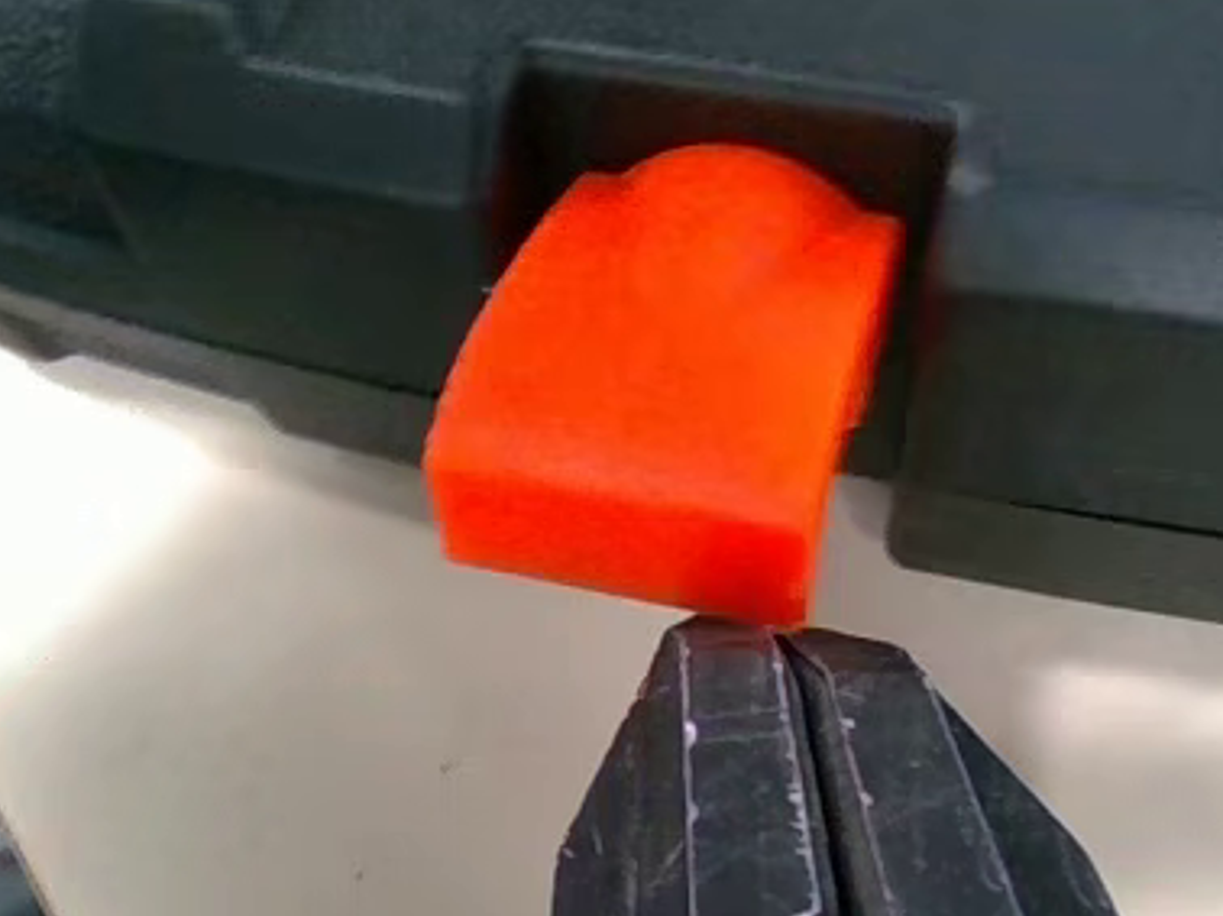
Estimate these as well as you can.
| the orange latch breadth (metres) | 0.026 |
